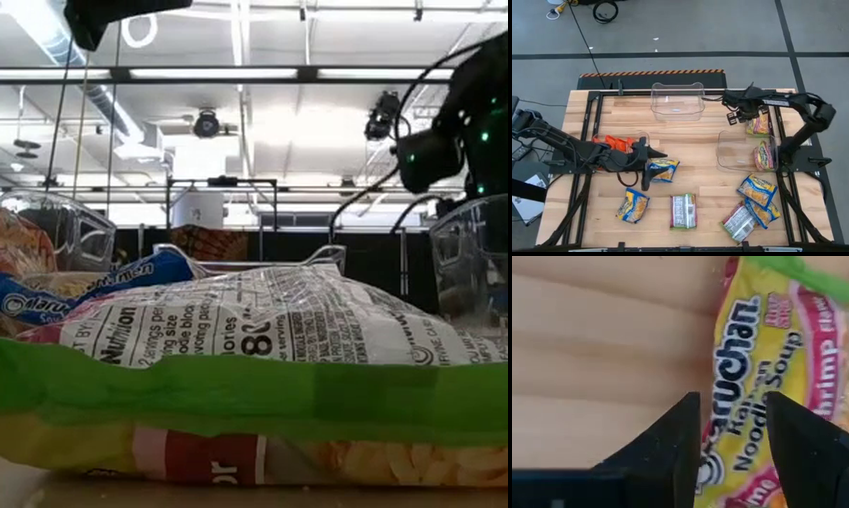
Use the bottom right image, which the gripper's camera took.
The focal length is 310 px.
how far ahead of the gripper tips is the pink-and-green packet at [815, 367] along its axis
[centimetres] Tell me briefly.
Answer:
The pink-and-green packet at [815, 367]: 4.5 centimeters.
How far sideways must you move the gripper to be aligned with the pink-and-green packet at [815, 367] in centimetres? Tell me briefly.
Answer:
For the pink-and-green packet at [815, 367]: 4.2 centimeters right.
